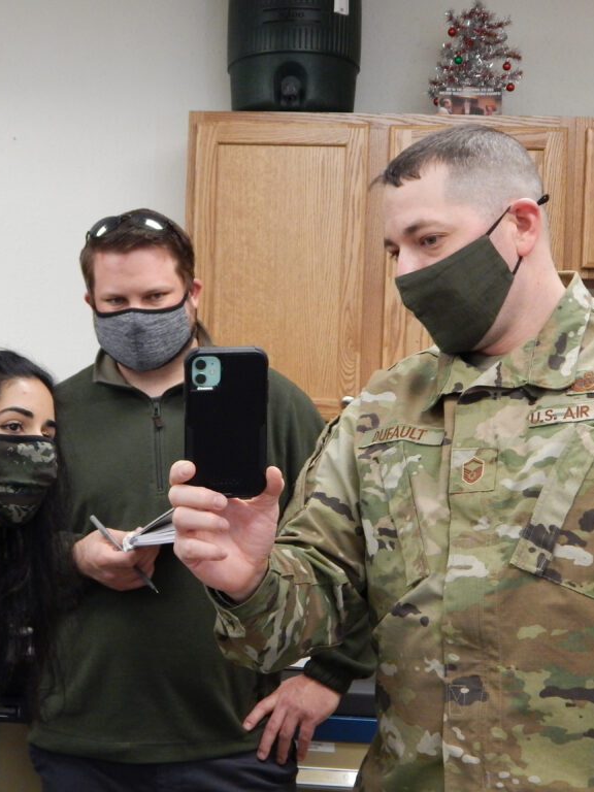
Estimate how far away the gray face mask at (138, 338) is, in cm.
201.0
